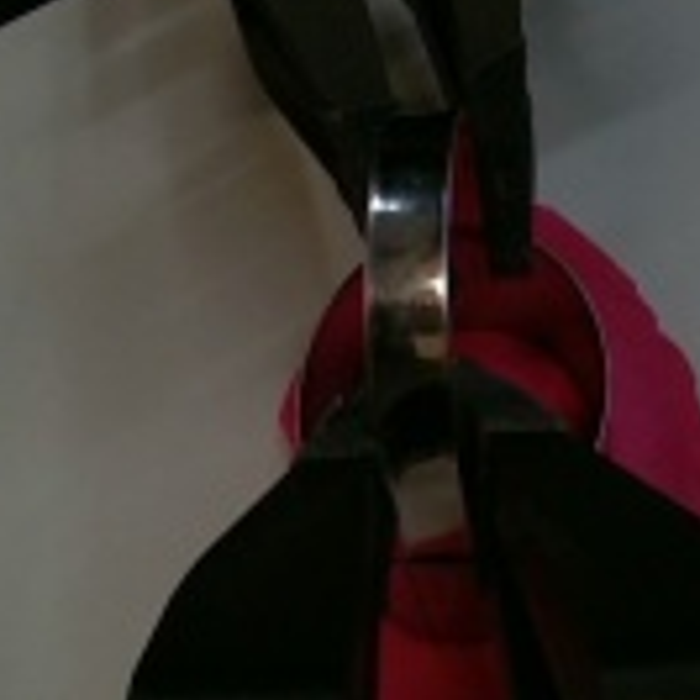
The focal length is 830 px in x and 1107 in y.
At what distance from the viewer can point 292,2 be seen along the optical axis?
148 millimetres

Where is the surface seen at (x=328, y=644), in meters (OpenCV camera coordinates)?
(-0.002, 0.021, 0.078)

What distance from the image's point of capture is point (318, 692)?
0.238 ft

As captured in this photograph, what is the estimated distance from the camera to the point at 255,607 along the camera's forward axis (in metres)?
0.083

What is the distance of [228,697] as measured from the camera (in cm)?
7.2

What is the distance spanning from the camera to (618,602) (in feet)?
0.262

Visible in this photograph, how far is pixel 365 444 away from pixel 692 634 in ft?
0.186

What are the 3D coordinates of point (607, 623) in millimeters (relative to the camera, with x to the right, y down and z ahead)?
(25, 19, 77)

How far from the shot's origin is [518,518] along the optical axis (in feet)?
0.330

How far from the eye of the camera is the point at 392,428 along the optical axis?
5.06 inches

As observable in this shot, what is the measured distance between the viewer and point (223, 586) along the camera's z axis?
3.42 inches

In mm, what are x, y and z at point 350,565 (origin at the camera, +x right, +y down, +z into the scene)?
(0, 18, 91)

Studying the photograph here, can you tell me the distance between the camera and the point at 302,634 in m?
0.079
